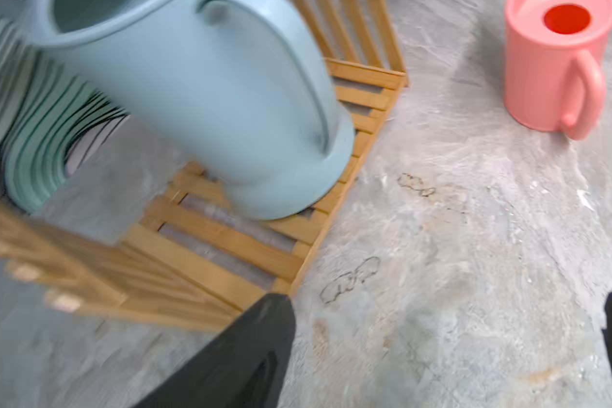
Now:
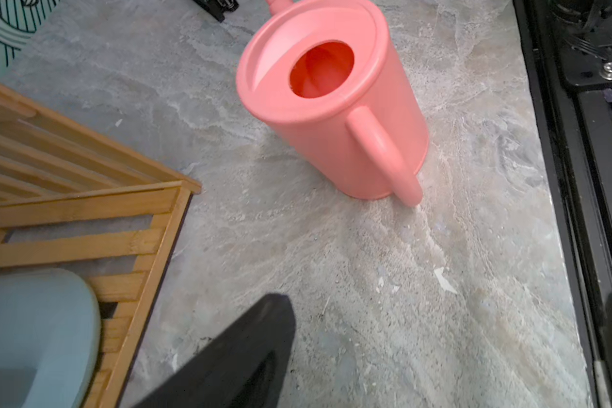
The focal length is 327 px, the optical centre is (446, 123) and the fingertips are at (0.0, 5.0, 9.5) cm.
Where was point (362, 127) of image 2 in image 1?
[587, 64]
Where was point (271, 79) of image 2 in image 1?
[531, 14]
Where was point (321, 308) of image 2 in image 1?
[488, 184]
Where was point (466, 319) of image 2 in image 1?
[597, 228]
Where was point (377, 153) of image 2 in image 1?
[591, 82]
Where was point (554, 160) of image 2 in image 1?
out of view
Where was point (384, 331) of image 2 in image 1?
[533, 213]
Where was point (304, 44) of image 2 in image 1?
[556, 1]
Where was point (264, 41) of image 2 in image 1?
out of view
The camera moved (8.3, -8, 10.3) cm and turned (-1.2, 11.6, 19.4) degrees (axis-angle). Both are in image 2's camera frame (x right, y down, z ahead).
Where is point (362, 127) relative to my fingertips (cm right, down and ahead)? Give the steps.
Same point in image 1: (587, 64)
Lens distortion: small
Without the rotation = (587, 64) rotated by (1.2, -11.6, -19.4) degrees = (489, 30)
Parallax in x = 489 − 362 = 127 px
Pixels from centre = 489 − 446 = 43 px
Depth = (focal length × move right − pixels from centre × move ahead) / parallax = (327 × 8.3 − 43 × 10.3) / 127 = (2714.1 − 442.9) / 127 = 2271.2 / 127 = 17.9 cm
Right of the camera = (x − centre x) × depth / focal length = (362 − 446) × 17.9 / 327 = -4.6 cm
Down from the camera = (y − centre y) × depth / focal length = (127 − 123) × 17.9 / 327 = 0.2 cm
Offset = (right, down, depth) − fingertips = (-4.6, 0.2, 17.9) − (0.0, 5.0, 9.5) = (-4.6, -4.8, 8.4) cm
Would the fingertips close on that exact spot? no
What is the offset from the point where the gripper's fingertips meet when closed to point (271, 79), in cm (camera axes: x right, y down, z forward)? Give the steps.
Same point in image 1: (531, 14)
Lens distortion: small
Without the rotation = (531, 14) rotated by (1.2, -11.6, -19.4) degrees = (423, -2)
Parallax in x = 423 − 271 = 152 px
Pixels from centre = 423 − 446 = -23 px
Depth = (focal length × move right − pixels from centre × move ahead) / parallax = (327 × 8.3 − (-23) × 10.3) / 152 = (2714.1 − (-236.9)) / 152 = 2951 / 152 = 19.4 cm
Right of the camera ≈ -10.4 cm
Down from the camera ≈ -2.4 cm
Offset = (right, down, depth) − fingertips = (-10.4, -2.4, 19.4) − (0.0, 5.0, 9.5) = (-10.4, -7.4, 9.9) cm
Would the fingertips close on that exact spot? no
